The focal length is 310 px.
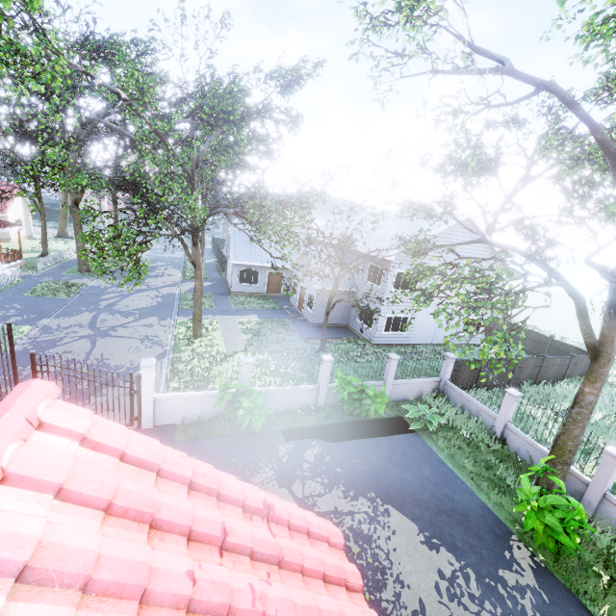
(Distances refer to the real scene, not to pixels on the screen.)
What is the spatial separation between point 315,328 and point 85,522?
20546 mm

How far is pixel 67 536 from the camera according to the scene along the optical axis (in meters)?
2.04

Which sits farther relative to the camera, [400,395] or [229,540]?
[400,395]

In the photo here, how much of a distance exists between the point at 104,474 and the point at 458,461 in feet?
40.9

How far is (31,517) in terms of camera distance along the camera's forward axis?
1.99 meters

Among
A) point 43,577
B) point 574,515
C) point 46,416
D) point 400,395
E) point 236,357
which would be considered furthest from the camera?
point 236,357

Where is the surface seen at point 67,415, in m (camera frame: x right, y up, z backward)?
(-2.18, -0.98, -2.80)

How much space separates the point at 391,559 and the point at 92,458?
26.6 ft

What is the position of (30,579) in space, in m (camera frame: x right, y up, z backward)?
(-1.61, -1.58, -1.79)

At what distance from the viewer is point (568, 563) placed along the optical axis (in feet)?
26.2

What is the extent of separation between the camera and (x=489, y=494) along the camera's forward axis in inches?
400

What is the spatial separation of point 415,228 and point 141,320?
19263 mm

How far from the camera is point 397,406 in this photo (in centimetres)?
1443

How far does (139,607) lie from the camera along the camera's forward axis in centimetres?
208

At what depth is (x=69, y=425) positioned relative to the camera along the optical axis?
8.98 feet

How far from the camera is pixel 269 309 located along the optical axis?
2570cm

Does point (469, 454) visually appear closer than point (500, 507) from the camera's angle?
No

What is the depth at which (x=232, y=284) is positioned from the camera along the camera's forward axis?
28328 millimetres

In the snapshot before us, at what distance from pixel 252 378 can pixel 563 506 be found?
11623mm

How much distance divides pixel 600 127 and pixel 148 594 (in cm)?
1215

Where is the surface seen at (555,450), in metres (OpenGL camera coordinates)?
(7.90, -4.55, -9.81)

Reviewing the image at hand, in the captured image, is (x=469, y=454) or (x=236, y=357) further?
(x=236, y=357)

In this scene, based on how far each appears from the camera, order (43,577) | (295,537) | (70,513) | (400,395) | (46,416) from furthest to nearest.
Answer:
1. (400,395)
2. (295,537)
3. (46,416)
4. (70,513)
5. (43,577)
